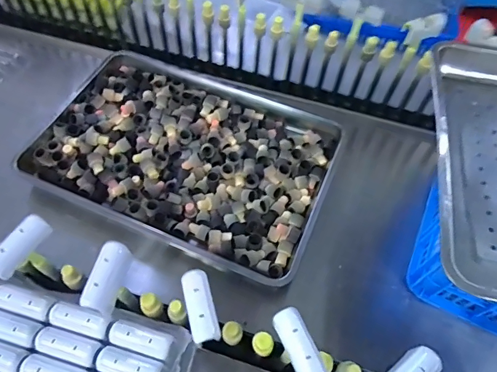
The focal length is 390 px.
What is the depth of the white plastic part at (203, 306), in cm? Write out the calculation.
Edge pixels: (191, 269), (208, 341)
Physical span ≈ 8.0 cm
Span in pixels = √((208 - 191)² + (341 - 269)²) = 74 px
Depth = focal length × physical span / span in pixels = 390 × 8.0 / 74 = 42.2 cm
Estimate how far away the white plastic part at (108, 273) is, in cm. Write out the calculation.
Edge pixels: (119, 242), (94, 310)
Physical span ≈ 8.4 cm
Span in pixels = √((119 - 94)² + (310 - 242)²) = 72 px
Depth = focal length × physical span / span in pixels = 390 × 8.4 / 72 = 45.5 cm
